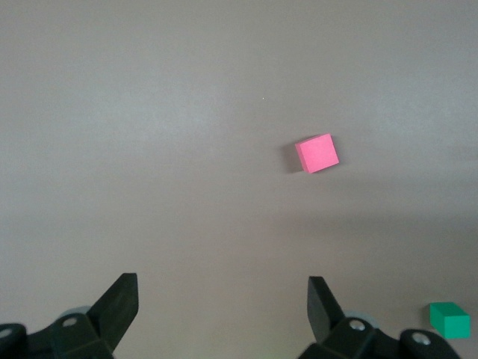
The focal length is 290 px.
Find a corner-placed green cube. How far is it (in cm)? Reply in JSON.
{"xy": [449, 319], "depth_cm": 58.5}
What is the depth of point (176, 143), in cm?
61.0
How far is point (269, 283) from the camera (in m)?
0.644
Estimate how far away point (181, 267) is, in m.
0.648
